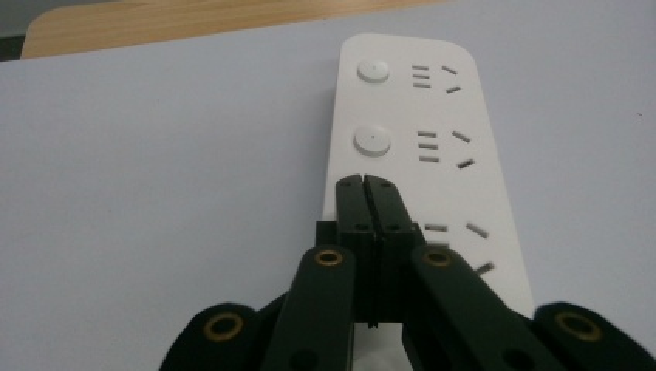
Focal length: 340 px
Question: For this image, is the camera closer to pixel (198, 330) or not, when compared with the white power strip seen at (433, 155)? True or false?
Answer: True.

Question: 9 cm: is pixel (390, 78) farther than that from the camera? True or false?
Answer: True.

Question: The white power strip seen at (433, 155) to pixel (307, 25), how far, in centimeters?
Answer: Approximately 14.7 cm.

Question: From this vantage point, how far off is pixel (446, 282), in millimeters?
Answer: Approximately 65 mm.

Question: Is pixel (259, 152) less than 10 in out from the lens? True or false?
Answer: True.

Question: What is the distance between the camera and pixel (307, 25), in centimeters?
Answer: Approximately 22.8 cm.

